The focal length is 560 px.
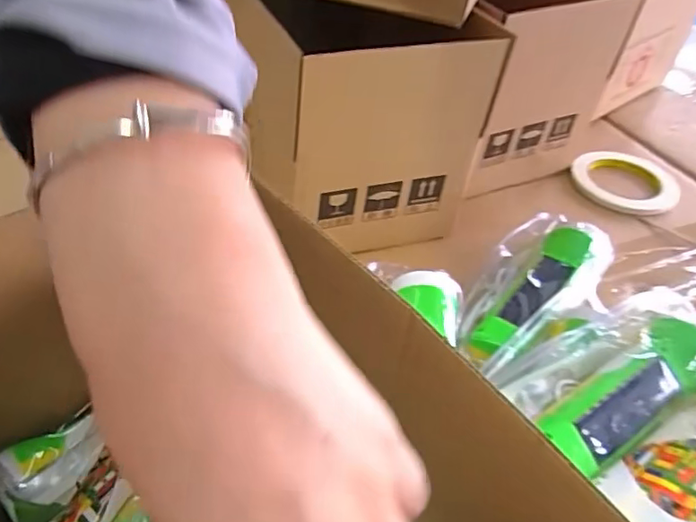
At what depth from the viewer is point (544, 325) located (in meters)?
0.429

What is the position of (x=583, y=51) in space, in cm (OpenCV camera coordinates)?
(22.2, -19.9, 55.1)

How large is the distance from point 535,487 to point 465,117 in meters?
0.334

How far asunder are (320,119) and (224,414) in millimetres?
325

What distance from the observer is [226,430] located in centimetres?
13.1

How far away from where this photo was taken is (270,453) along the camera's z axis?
135 mm

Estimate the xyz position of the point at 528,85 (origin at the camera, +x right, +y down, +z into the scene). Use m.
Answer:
(0.172, -0.168, 0.550)

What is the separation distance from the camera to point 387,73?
41.0 cm

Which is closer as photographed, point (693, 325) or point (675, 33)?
point (693, 325)

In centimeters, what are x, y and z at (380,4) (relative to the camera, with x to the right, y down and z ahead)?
(2.5, -20.2, 44.5)

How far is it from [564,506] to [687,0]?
2.564 feet

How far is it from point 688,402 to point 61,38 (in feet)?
1.304

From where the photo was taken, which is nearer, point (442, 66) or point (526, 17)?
point (442, 66)

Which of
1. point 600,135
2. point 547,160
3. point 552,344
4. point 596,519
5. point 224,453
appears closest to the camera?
point 224,453

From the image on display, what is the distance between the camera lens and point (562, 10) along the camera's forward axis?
0.509m

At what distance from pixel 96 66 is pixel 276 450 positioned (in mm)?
105

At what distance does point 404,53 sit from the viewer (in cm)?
40.6

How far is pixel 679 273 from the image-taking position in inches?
22.04

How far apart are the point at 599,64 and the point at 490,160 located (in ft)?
0.452

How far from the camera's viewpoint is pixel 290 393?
0.454 ft

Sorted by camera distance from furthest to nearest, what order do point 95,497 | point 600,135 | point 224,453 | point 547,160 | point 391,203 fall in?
point 600,135
point 547,160
point 391,203
point 95,497
point 224,453

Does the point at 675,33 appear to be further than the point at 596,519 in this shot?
Yes

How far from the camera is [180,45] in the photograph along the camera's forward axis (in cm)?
14.7
